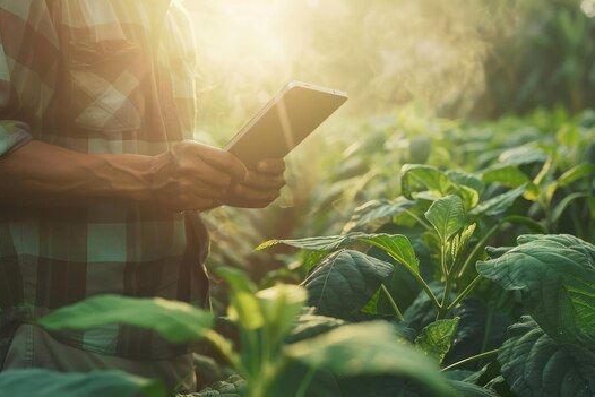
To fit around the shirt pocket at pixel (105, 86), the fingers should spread 0.13 m.
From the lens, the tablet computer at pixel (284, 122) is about 1.73 m away.
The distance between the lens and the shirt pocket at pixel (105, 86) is 1.73 m.
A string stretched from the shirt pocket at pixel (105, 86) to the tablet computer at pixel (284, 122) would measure 0.25 m.
